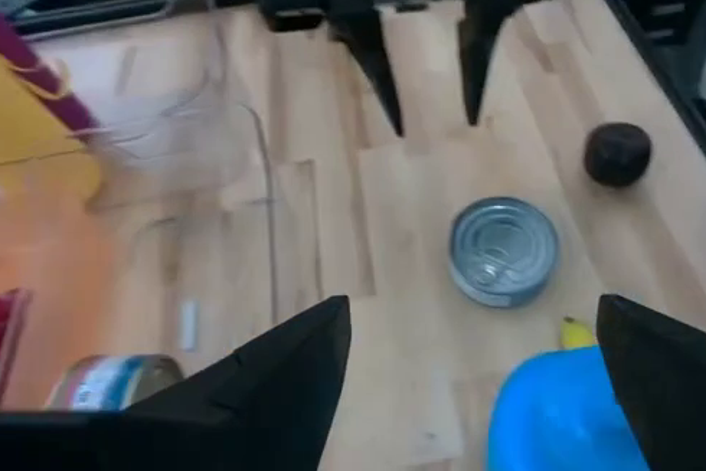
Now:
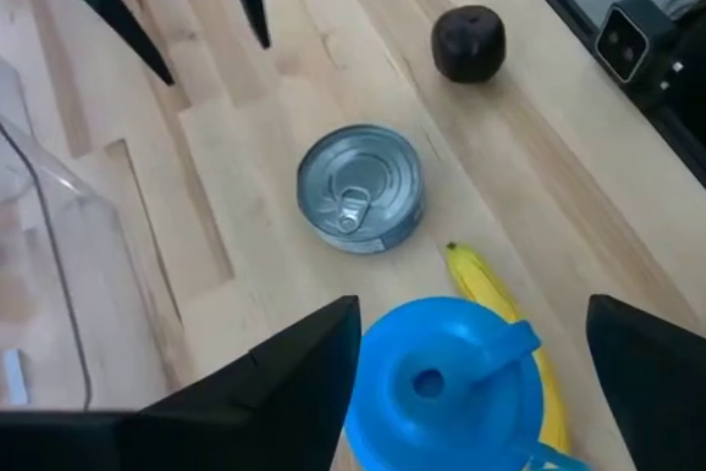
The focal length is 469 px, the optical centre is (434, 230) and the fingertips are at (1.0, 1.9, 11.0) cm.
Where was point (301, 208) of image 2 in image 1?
[450, 253]
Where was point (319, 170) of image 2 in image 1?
[470, 226]
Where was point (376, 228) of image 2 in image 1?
[507, 287]
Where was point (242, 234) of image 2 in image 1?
[390, 261]
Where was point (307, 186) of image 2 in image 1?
[458, 237]
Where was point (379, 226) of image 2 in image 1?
[510, 286]
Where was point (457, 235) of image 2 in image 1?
[574, 311]
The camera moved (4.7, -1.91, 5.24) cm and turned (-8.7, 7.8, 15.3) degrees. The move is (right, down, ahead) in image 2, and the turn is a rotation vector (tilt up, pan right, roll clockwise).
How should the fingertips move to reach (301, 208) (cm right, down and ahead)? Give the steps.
In image 1: (450, 253)
Lens distortion: small
With the camera's turn undone = (450, 253) rotated by (8.7, -7.8, -15.3) degrees = (383, 186)
Disparity in x = 383 - 301 = 82 px
Pixels from centre = 383 - 434 = -51 px
Depth = (focal length * move right - pixels from centre * move ahead) / disparity = (469 * 4.7 - (-51) * 5.24) / 82 = (2204.3 - (-267.24)) / 82 = 2471.54 / 82 = 30.1 cm
Right of the camera = (x - centre x) * depth / focal length = (301 - 434) * 30.1 / 469 = -8.5 cm
Down from the camera = (y - centre y) * depth / focal length = (208 - 230) * 30.1 / 469 = -1.4 cm
From the fingertips = (right, down, depth) - fingertips = (-8.5, -1.4, 30.1) - (1.0, 1.9, 11.0) = (-9.5, -3.3, 19.1) cm
Between the fingers? no
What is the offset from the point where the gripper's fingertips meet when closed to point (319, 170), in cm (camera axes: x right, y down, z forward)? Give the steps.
In image 1: (470, 226)
Lens distortion: small
With the camera's turn undone = (470, 226) rotated by (8.7, -7.8, -15.3) degrees = (395, 154)
Disparity in x = 395 - 319 = 76 px
Pixels from centre = 395 - 434 = -39 px
Depth = (focal length * move right - pixels from centre * move ahead) / disparity = (469 * 4.7 - (-39) * 5.24) / 76 = (2204.3 - (-204.36)) / 76 = 2408.66 / 76 = 31.7 cm
Right of the camera = (x - centre x) * depth / focal length = (319 - 434) * 31.7 / 469 = -7.8 cm
Down from the camera = (y - centre y) * depth / focal length = (170 - 230) * 31.7 / 469 = -4.1 cm
From the fingertips = (right, down, depth) - fingertips = (-7.8, -4.1, 31.7) - (1.0, 1.9, 11.0) = (-8.8, -6.0, 20.7) cm
Between the fingers? no
